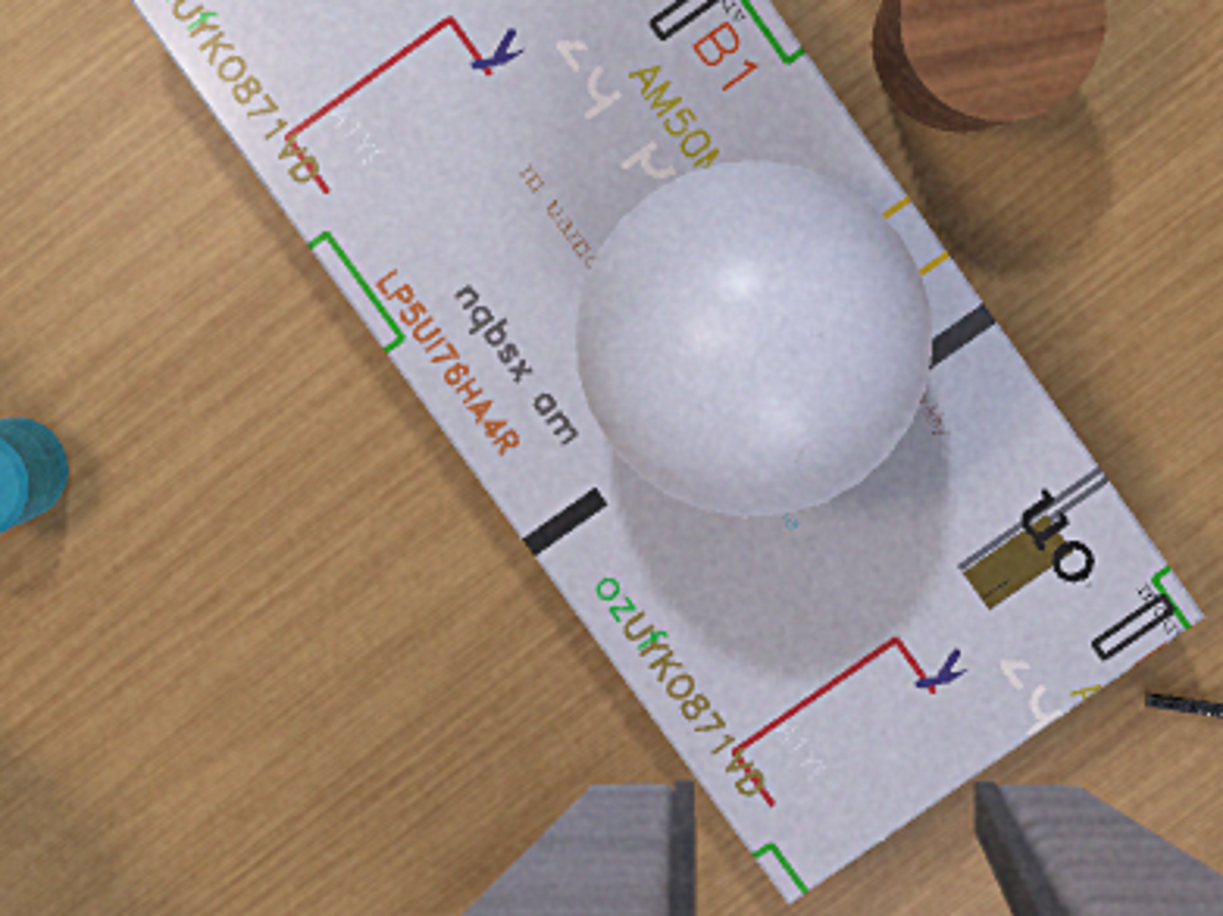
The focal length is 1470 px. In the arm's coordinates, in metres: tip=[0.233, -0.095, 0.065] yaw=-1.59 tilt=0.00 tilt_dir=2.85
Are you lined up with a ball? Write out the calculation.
Ball: pixel (755, 339)
Spot straight below the gripper: (763, 505)
Offset right in the image ≈ -0.004 m
Offset up in the image ≈ 0.035 m
Image right, in the arm's axes = (cos(yaw), sin(yaw)) = (cos(-1.59), sin(-1.59)) = (-0.019, -1.000)
Image up, in the arm's axes = (-sin(yaw), cos(yaw)) = (1.000, -0.019)
Move = offset right * image right + offset up * image up = -0.004 * (-0.019, -1.000) + 0.035 * (1.000, -0.019) = (0.035, 0.003) m
Goal = tip + move = (0.233, -0.095) + (0.035, 0.003) = (0.268, -0.092) m
Distance to move = sqrt(0.035^2 + 0.003^2) = 0.035 m
Lined up (within 0.02 m)? 0.035 >= 0.02, so no
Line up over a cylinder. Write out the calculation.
Cylinder: pixel (989, 23)
Spot straight below the gripper: (763, 505)
Offset right in the image ≈ 0.037 m
Offset up in the image ≈ 0.085 m
Image right, in the arm's axes = (cos(yaw), sin(yaw)) = (cos(-1.59), sin(-1.59)) = (-0.019, -1.000)
Image up, in the arm's axes = (-sin(yaw), cos(yaw)) = (1.000, -0.019)
Move = offset right * image right + offset up * image up = 0.037 * (-0.019, -1.000) + 0.085 * (1.000, -0.019) = (0.084, -0.039) m
Goal = tip + move = (0.233, -0.095) + (0.084, -0.039) = (0.317, -0.134) m
Distance to move = sqrt(0.084^2 + (-0.039)^2) = 0.093 m
Lined up before the move (within 0.02 m)? 0.093 >= 0.02, so no
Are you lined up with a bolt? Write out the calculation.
Bolt: pixel (1218, 711)
Spot straight below the gripper: (763, 505)
Offset right in the image ≈ 0.092 m
Offset up in the image ≈ -0.046 m
Image right, in the arm's axes = (cos(yaw), sin(yaw)) = (cos(-1.59), sin(-1.59)) = (-0.019, -1.000)
Image up, in the arm's axes = (-sin(yaw), cos(yaw)) = (1.000, -0.019)
Move = offset right * image right + offset up * image up = 0.092 * (-0.019, -1.000) + (-0.046) * (1.000, -0.019) = (-0.048, -0.091) m
Goal = tip + move = (0.233, -0.095) + (-0.048, -0.091) = (0.185, -0.186) m
Distance to move = sqrt((-0.048)^2 + (-0.091)^2) = 0.103 m
Lined up (within 0.02 m)? 0.103 >= 0.02, so no
